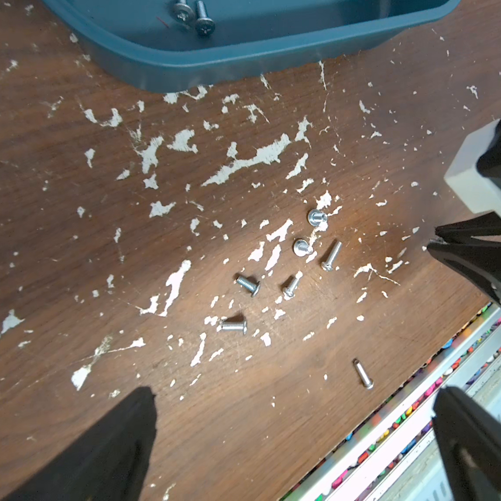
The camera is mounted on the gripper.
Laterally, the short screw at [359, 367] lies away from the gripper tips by 0.056 m right.
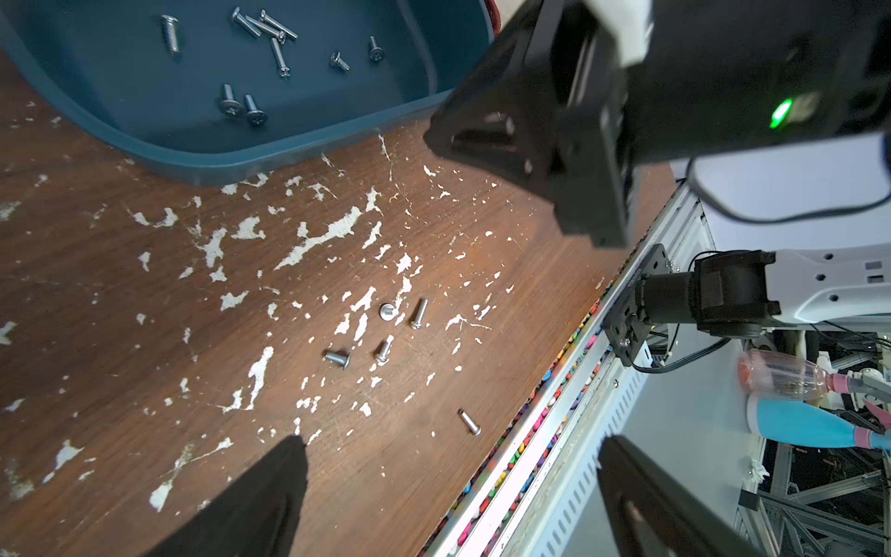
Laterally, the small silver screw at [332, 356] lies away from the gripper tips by 0.077 m left.
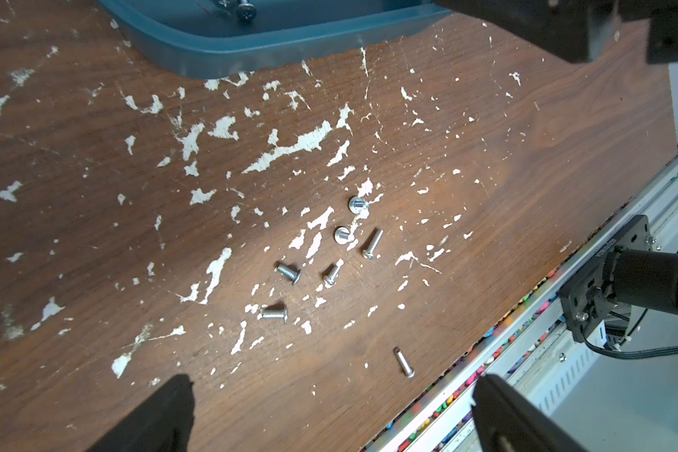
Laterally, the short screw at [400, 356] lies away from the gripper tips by 0.058 m right.
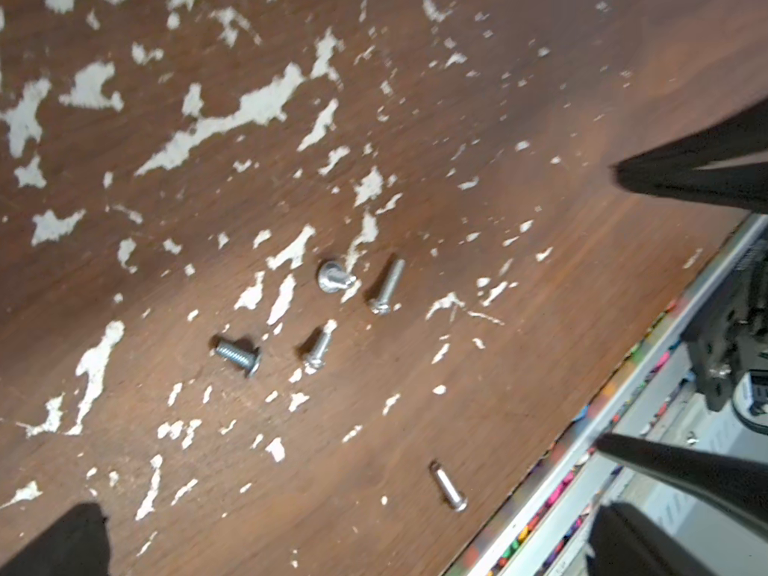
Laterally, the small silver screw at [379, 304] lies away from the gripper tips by 0.015 m right.
